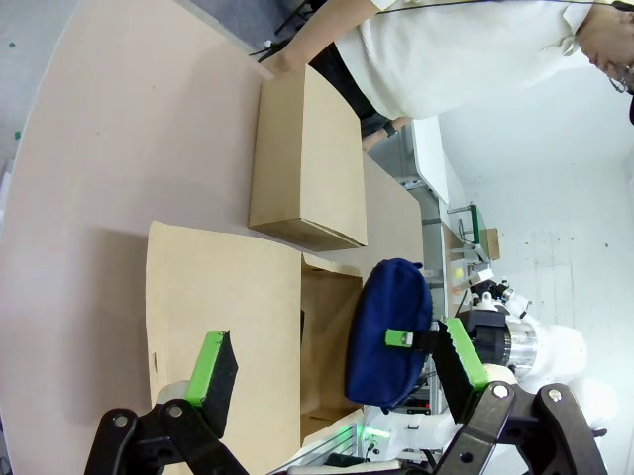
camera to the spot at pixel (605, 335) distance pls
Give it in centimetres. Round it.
~244 centimetres
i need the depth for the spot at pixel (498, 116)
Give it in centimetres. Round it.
~243 centimetres
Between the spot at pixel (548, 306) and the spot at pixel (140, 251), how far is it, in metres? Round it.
~3.45 metres
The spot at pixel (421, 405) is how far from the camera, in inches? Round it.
~86 inches
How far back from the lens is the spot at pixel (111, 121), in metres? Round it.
~0.31 metres
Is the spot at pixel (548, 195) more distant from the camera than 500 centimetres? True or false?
false
